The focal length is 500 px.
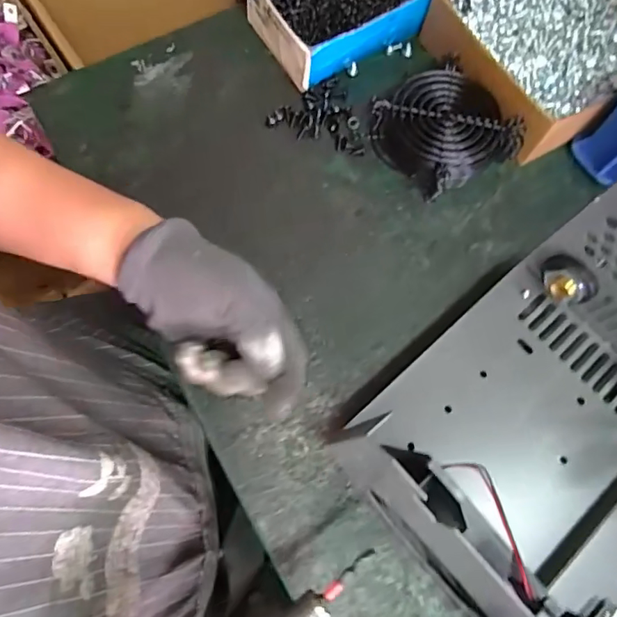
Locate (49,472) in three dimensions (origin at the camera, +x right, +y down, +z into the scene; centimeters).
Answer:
(-12.7, 8.0, 24.5)

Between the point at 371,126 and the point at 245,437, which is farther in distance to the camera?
the point at 371,126

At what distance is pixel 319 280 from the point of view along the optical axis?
38.7 centimetres

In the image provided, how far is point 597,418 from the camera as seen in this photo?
35.6cm

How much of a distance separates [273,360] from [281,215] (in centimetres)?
15.4

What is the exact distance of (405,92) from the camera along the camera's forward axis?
1.315ft

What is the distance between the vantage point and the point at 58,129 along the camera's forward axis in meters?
0.409

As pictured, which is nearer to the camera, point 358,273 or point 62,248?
point 62,248

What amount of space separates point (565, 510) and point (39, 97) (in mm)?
511

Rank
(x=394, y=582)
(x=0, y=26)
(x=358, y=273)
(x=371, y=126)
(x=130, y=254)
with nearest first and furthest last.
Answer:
(x=130, y=254) < (x=394, y=582) < (x=358, y=273) < (x=371, y=126) < (x=0, y=26)

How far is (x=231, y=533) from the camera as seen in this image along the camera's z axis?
47.9cm

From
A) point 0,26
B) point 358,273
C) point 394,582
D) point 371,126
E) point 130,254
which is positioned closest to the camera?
point 130,254

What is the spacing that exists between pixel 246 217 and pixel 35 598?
0.909 ft

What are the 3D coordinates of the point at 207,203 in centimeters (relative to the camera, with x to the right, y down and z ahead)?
(-8.2, -8.5, 40.0)

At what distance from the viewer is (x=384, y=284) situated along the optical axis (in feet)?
1.270

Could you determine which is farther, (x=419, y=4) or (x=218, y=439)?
(x=419, y=4)

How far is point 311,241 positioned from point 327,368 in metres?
0.102

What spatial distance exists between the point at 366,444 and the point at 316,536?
0.067m

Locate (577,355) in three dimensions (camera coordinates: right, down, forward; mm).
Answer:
(194, 34, 366)

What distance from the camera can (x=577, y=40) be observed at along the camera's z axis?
433 mm

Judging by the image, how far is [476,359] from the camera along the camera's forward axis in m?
0.360

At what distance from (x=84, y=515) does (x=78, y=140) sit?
0.958 ft

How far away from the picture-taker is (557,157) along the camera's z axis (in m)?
0.427
